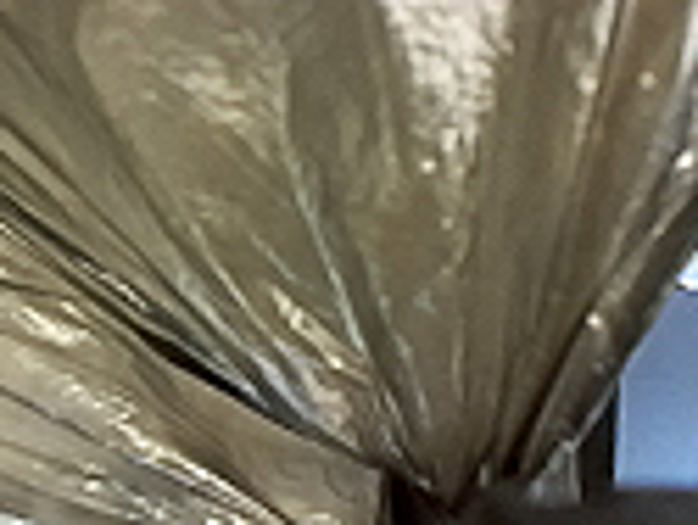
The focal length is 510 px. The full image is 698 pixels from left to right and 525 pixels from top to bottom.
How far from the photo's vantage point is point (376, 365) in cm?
12.3

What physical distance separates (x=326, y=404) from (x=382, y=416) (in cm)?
1.4

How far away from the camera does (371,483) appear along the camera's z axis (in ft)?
0.426

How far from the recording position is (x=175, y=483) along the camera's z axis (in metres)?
0.138

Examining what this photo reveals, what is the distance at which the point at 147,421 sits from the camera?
0.137 metres

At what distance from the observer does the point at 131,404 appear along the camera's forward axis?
138mm

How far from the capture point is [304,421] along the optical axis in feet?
0.419

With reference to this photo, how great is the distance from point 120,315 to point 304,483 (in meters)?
0.068

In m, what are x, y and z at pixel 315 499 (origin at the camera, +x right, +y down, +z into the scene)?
(-0.009, 0.063, 0.134)

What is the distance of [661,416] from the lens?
17.24 inches

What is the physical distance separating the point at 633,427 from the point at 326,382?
15.66 inches

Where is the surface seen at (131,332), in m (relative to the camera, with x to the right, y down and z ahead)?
(-0.061, 0.020, 0.140)

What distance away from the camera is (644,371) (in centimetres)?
42.8

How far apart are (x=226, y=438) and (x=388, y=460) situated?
44 mm

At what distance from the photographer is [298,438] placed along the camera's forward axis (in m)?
0.130

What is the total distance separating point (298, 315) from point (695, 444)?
1.577ft

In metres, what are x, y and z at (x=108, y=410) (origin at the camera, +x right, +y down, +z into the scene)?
(-0.068, 0.042, 0.140)
